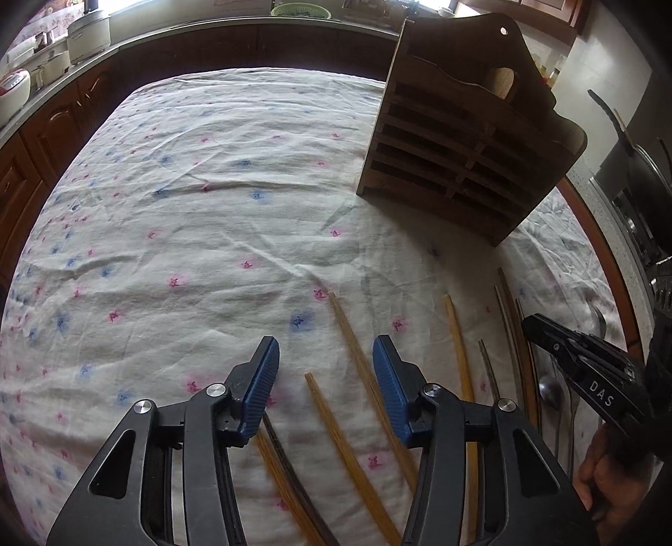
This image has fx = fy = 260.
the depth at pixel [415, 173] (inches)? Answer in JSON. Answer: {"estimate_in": 6.6}
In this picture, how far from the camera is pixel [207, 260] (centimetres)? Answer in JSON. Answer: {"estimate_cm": 14.8}
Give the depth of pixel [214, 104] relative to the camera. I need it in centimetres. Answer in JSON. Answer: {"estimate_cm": 24.9}
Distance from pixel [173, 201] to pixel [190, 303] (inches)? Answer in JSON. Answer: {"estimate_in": 3.4}
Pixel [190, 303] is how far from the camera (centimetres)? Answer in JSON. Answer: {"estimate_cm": 13.3}
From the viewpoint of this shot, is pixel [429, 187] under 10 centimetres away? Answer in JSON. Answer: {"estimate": false}
